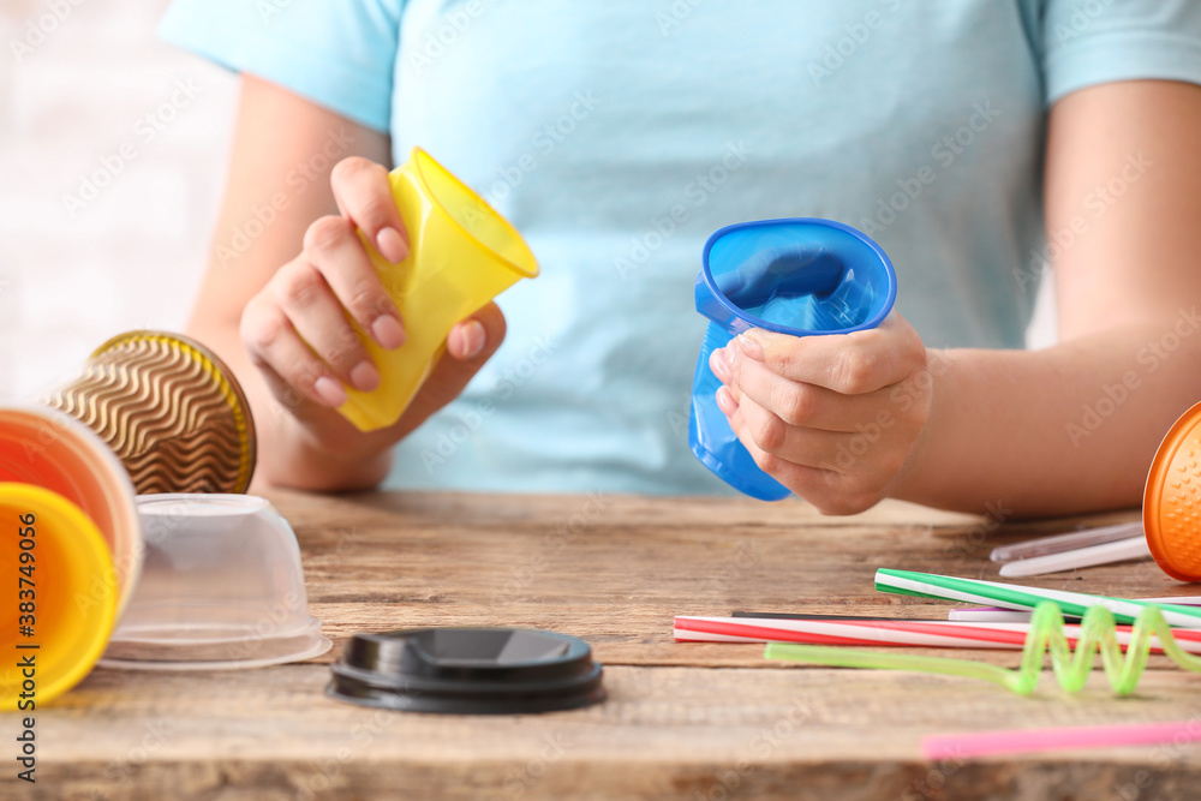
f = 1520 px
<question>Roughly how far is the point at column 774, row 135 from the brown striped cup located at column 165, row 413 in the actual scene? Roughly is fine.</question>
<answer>About 15 inches.</answer>
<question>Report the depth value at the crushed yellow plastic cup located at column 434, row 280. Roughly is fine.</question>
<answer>Estimated at 23 inches.</answer>
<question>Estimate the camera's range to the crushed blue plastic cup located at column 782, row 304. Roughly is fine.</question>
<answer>Close to 22 inches.</answer>
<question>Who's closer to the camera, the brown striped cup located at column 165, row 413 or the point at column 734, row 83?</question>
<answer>The nearer one is the brown striped cup located at column 165, row 413.</answer>
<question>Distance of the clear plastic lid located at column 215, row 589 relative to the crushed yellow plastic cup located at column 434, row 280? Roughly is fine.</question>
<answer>I'd say 7 inches.</answer>
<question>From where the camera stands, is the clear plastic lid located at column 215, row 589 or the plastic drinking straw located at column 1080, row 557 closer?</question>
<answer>It's the clear plastic lid.</answer>
